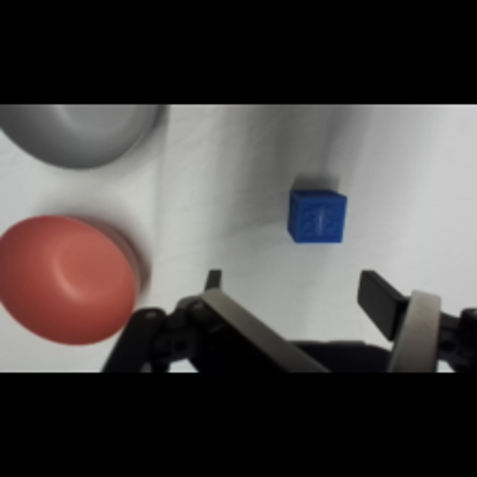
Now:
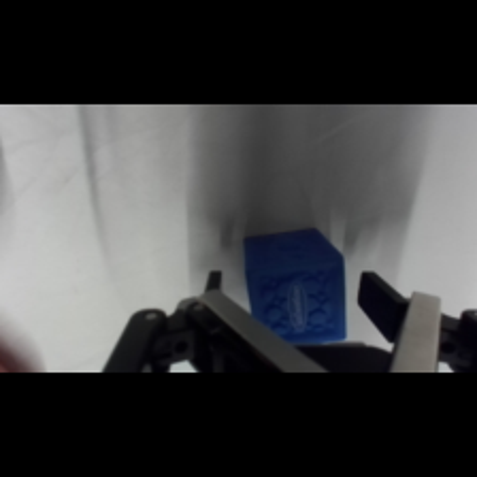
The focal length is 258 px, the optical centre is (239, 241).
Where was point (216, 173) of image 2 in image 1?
[279, 151]
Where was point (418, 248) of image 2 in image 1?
[378, 207]
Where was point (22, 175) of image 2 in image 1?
[174, 137]
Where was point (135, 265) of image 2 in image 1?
[223, 197]
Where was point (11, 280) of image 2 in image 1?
[149, 196]
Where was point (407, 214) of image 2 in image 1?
[375, 187]
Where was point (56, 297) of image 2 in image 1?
[172, 210]
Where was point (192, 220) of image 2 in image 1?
[261, 175]
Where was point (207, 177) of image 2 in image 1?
[274, 153]
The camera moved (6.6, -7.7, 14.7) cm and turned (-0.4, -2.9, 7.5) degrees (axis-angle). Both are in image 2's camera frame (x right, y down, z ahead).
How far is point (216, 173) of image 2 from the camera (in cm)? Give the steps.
In image 1: (279, 151)
Lens distortion: small
Without the rotation = (279, 151) rotated by (0.4, 2.9, -7.5) degrees = (280, 143)
Shift in x = 280 - 216 = 64 px
Pixels from centre = 280 - 239 = 41 px
Depth = (focal length * move right - pixels from centre * move ahead) / shift = (258 * 6.6 - 41 * 14.7) / 64 = (1702.8 - 602.7) / 64 = 1100.1 / 64 = 17.2 cm
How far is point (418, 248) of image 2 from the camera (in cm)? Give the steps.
In image 1: (378, 207)
Lens distortion: small
Without the rotation = (378, 207) rotated by (0.4, 2.9, -7.5) degrees = (389, 185)
Shift in y = 185 - 248 = -63 px
Pixels from centre = 185 - 241 = -56 px
Depth = (focal length * move down - pixels from centre * move ahead) / shift = (258 * (-7.7) - (-56) * 14.7) / (-63) = (-1986.6 - (-823.2)) / (-63) = -1163.4 / (-63) = 18.5 cm
